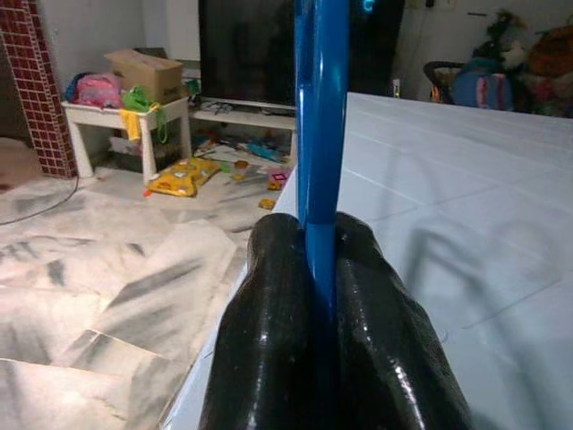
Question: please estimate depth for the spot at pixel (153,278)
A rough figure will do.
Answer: Around 48in.

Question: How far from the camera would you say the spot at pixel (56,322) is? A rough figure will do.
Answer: Around 40in.

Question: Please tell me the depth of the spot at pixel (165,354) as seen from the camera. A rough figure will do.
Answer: Around 38in.

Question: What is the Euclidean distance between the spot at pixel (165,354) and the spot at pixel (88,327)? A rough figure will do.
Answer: Around 10in.

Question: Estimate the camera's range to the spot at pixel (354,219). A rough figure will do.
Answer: Around 3in.

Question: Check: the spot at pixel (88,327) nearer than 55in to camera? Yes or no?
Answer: Yes.

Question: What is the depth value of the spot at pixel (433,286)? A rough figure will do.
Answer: Around 9in.

